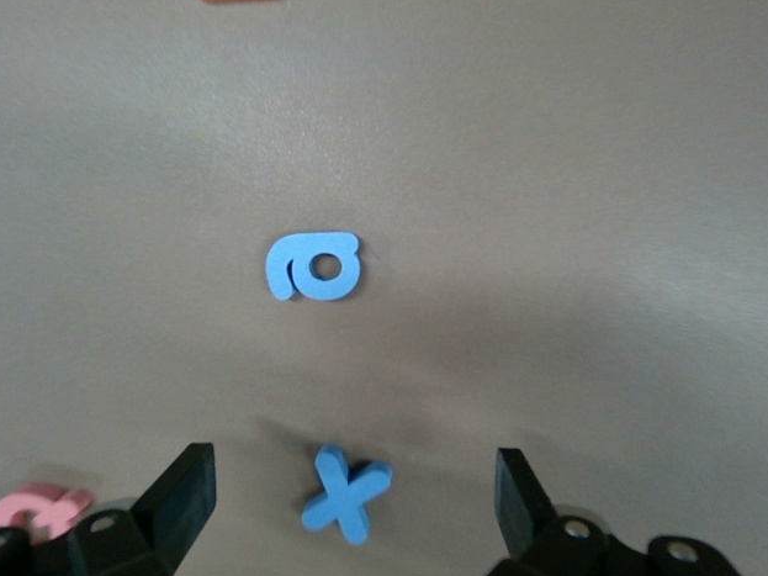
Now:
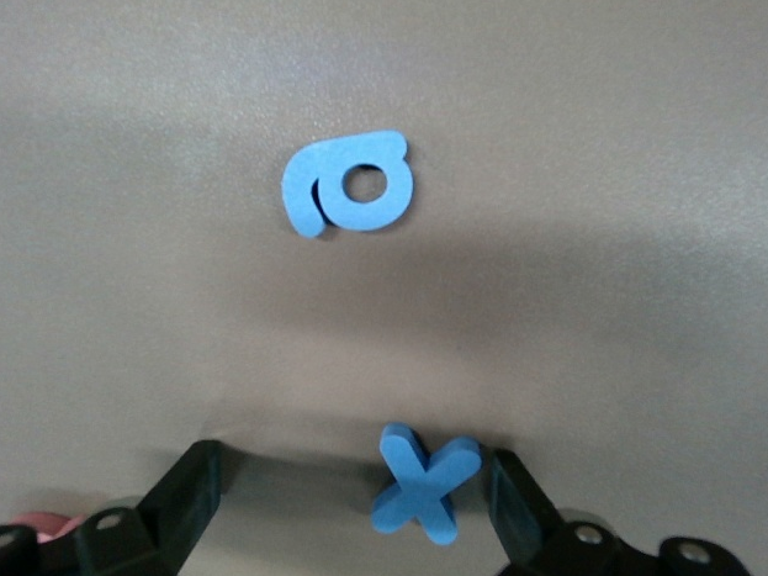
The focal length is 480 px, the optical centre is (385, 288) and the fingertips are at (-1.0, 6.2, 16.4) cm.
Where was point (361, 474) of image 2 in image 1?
[299, 479]
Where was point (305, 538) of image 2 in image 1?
[249, 527]
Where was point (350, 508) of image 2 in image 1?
[287, 507]
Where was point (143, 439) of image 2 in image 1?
[134, 433]
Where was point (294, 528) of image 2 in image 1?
[242, 518]
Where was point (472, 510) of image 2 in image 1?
[382, 519]
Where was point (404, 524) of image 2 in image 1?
[327, 524]
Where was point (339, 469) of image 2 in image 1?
[283, 474]
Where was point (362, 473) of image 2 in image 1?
[300, 479]
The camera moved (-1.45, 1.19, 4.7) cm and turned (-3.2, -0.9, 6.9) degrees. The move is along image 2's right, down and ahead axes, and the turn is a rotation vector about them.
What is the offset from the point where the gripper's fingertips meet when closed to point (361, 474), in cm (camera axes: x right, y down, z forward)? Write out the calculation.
Match in image 1: (299, 479)
Lens distortion: small
Corrected for the turn = (299, 479) rotated by (3.2, 0.9, -6.9) degrees = (330, 456)
Disparity in x = 330 - 361 = -31 px
Pixels from centre = 330 - 385 = -55 px
Depth = (focal length * move right - pixels from centre * move ahead) / disparity = (480 * (-1.45) - (-55) * 4.7) / (-31) = (-696 - (-258.5)) / (-31) = -437.5 / (-31) = 14.1 cm
Right of the camera = (x - centre x) * depth / focal length = (361 - 385) * 14.1 / 480 = -0.7 cm
Down from the camera = (y - centre y) * depth / focal length = (474 - 288) * 14.1 / 480 = 5.5 cm
From the fingertips = (right, down, depth) - fingertips = (-0.7, 5.5, 14.1) - (-1.0, 6.2, 16.4) = (0.3, -0.7, -2.3) cm
If I closed now, would that point be between the fingertips? yes
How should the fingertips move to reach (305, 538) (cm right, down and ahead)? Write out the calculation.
Match in image 1: (249, 527)
Lens distortion: small
Corrected for the turn = (249, 527) rotated by (3.2, 0.9, -6.9) degrees = (288, 507)
Disparity in y = 507 - 538 = -31 px
Pixels from centre = 507 - 288 = 219 px
Depth = (focal length * move down - pixels from centre * move ahead) / disparity = (480 * 1.19 - 219 * 4.7) / (-31) = (571.2 - 1029.3) / (-31) = -458.1 / (-31) = 14.8 cm
Right of the camera = (x - centre x) * depth / focal length = (305 - 385) * 14.8 / 480 = -2.5 cm
Down from the camera = (y - centre y) * depth / focal length = (538 - 288) * 14.8 / 480 = 7.7 cm
From the fingertips = (right, down, depth) - fingertips = (-2.5, 7.7, 14.8) - (-1.0, 6.2, 16.4) = (-1.5, 1.5, -1.6) cm
If I closed now, would that point be between the fingertips? maybe
